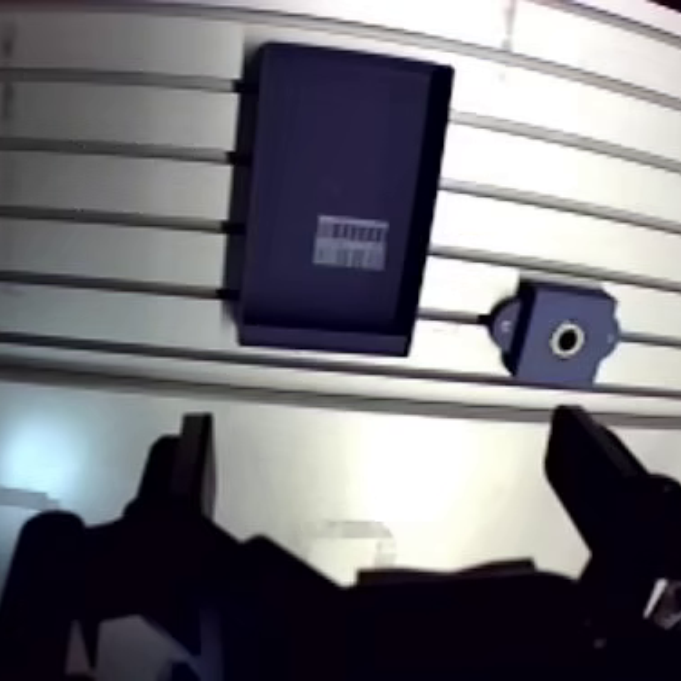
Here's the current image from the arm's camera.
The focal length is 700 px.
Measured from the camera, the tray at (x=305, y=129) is 18 inches away.
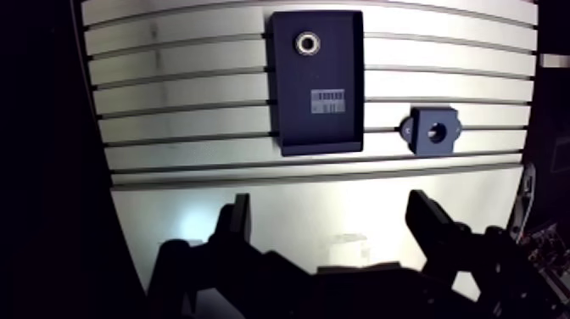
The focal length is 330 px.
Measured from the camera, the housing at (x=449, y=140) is 19 inches away.
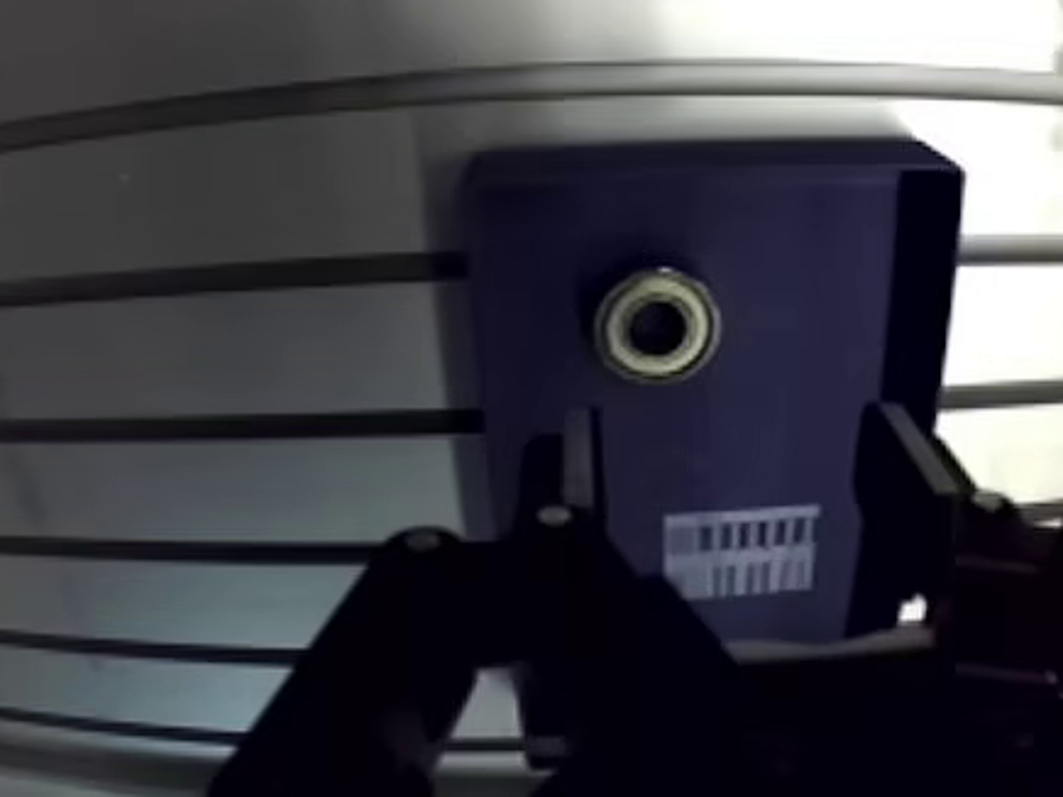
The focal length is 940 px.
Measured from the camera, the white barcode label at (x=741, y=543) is 12 inches away.
